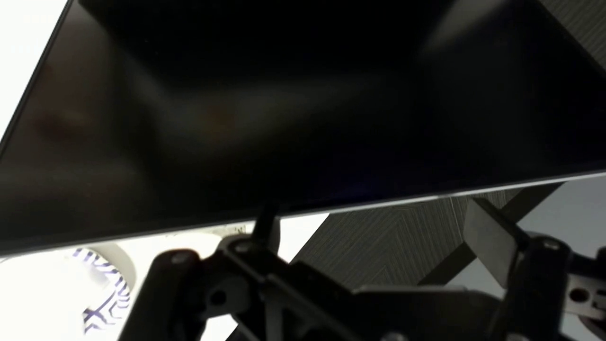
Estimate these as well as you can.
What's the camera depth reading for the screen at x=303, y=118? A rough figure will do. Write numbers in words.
One hundred eighty millimetres

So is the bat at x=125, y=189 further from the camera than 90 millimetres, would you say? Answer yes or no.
Can't see any bat

